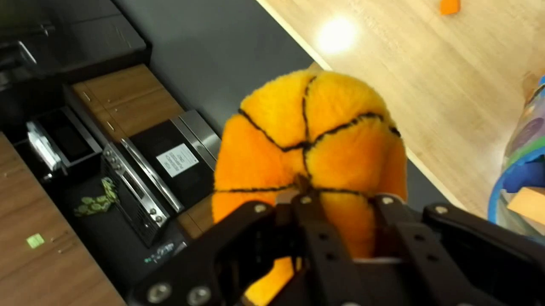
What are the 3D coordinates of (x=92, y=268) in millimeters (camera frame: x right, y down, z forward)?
(-1686, 1075, 2918)

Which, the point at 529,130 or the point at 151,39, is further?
the point at 151,39

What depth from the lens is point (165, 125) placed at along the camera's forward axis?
129.76 inches

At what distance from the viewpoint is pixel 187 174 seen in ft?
10.40

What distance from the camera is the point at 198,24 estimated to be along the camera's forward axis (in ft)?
8.89

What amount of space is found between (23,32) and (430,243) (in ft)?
12.79

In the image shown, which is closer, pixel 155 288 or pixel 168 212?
pixel 155 288

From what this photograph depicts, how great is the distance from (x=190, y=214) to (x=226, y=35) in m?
1.72

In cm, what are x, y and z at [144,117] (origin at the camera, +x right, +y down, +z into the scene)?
(-136.3, -38.2, 330.9)

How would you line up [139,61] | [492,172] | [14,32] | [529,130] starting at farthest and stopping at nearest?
[139,61], [14,32], [492,172], [529,130]

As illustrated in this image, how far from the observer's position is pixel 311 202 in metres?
0.13

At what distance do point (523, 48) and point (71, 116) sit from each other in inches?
154.53

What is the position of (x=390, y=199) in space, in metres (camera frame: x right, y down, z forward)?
(0.047, 0.019, 0.127)

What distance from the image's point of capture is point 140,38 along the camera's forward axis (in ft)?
11.26

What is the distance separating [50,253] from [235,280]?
348.3 centimetres

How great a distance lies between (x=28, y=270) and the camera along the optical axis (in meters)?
2.72

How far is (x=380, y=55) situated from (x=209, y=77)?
97.57 inches

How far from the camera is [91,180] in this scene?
356.9cm

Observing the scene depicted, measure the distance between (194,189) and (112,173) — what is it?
3.163ft

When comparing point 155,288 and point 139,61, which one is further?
point 139,61

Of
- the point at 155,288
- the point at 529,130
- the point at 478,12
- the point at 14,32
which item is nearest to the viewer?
the point at 155,288

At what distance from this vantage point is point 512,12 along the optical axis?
506 mm

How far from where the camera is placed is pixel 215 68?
2.83 metres
